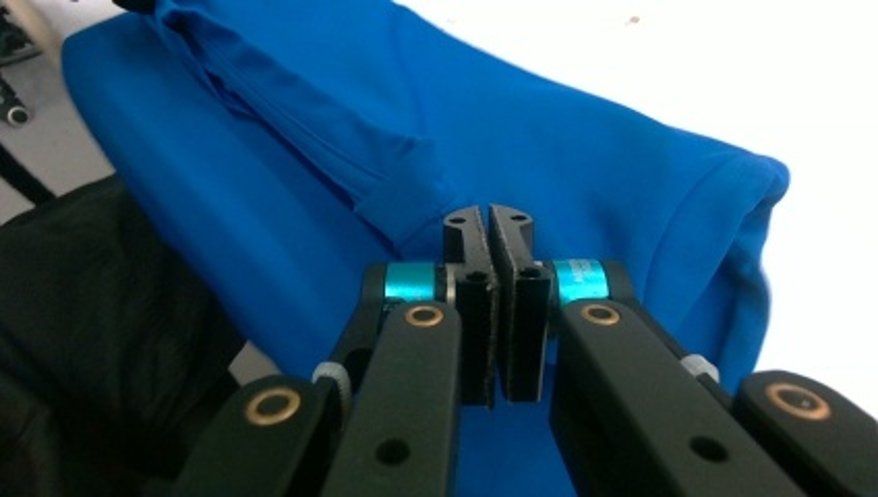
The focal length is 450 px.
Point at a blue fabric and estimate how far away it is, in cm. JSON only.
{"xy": [311, 125], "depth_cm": 16.7}
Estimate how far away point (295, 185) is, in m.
0.172
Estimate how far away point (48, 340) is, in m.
0.295
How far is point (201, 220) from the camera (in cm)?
17.0
